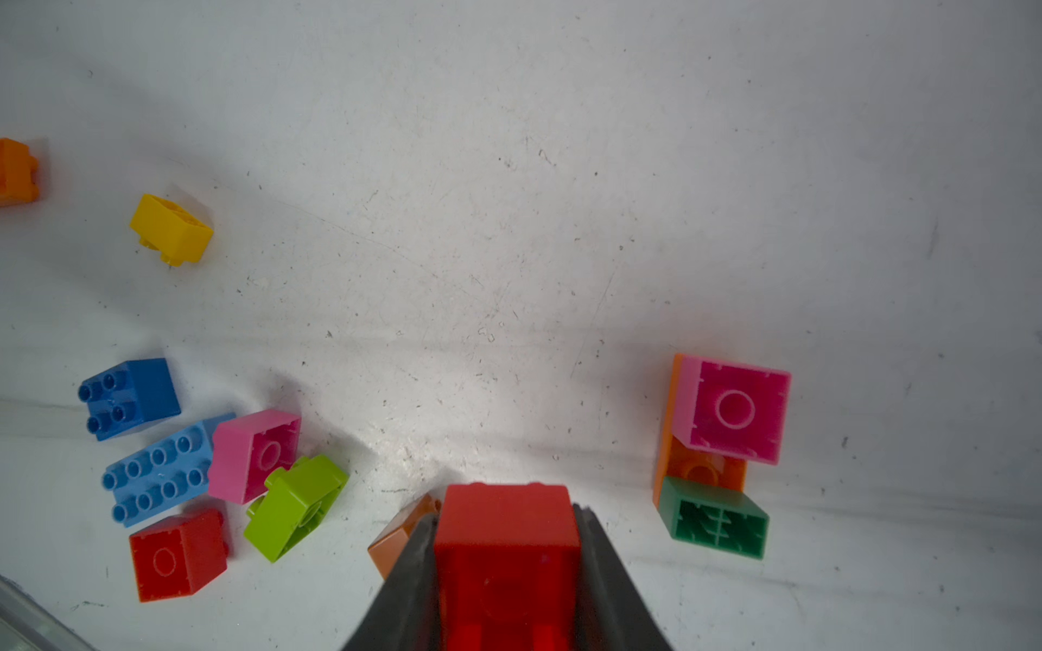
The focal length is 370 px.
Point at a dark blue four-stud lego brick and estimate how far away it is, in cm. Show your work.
Pixel: (128, 396)
Edges: (116, 366), (137, 426)
Size in the image = √((137 − 116)² + (426 − 366)²) = 64 px
Physical size ≈ 3.0 cm
Distance from the camera = focal length × physical size / size in the image = 370 × 3.0 / 64 = 17.3 cm
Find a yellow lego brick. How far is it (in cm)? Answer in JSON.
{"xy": [171, 231], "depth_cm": 18.7}
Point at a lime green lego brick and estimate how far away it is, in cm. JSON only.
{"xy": [287, 514], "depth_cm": 15.8}
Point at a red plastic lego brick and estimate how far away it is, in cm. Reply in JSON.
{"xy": [179, 552], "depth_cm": 17.7}
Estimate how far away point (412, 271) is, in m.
0.18
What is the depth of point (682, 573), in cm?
16.5
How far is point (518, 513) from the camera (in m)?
0.09
